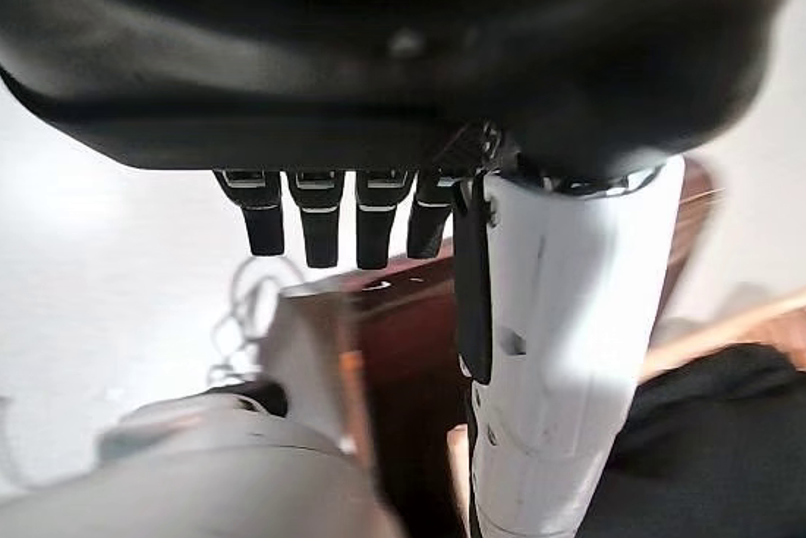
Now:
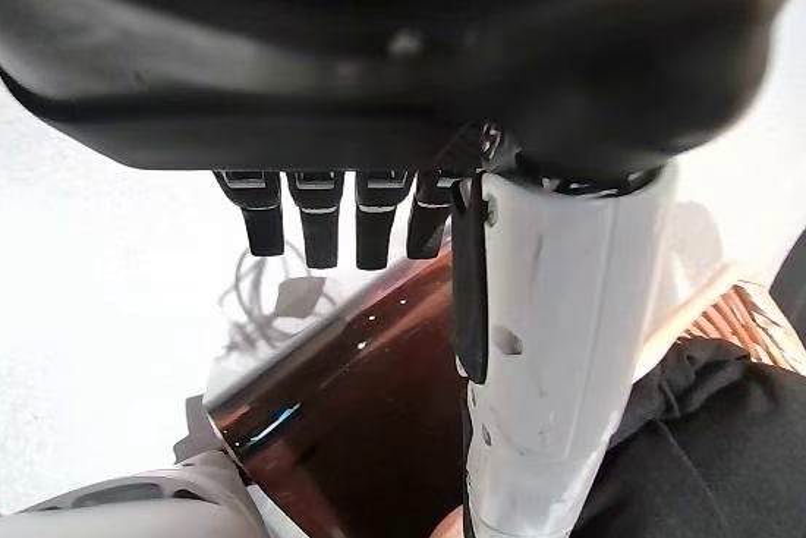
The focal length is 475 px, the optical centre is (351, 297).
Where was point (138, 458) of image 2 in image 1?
[206, 340]
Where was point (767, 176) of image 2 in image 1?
out of view
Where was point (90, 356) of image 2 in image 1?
[190, 239]
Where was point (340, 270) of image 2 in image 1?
hidden
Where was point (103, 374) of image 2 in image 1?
[197, 258]
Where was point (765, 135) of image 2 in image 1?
out of view
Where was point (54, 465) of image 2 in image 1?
[134, 322]
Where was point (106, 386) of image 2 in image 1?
[197, 269]
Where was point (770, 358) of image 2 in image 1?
out of view
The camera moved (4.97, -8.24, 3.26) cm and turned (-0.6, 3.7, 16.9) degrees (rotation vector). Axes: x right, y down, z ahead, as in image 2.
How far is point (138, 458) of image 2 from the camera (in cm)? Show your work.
In image 1: (206, 340)
Lens distortion: small
Without the rotation = (206, 340) rotated by (0.6, -3.7, -16.9) degrees = (191, 382)
Disparity in y = 382 - 458 = -76 px
Pixels from centre = 382 - 297 = 85 px
Depth = (focal length · move down - pixels from centre · move ahead) / disparity = (475 · (-8.24) - 85 · 3.26) / (-76) = (-3914 - 277.1) / (-76) = -4191.1 / (-76) = 55.1 cm
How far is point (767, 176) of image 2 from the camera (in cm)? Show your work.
In image 1: out of view, so can't triangulate
Depth ≈ 77.9 cm
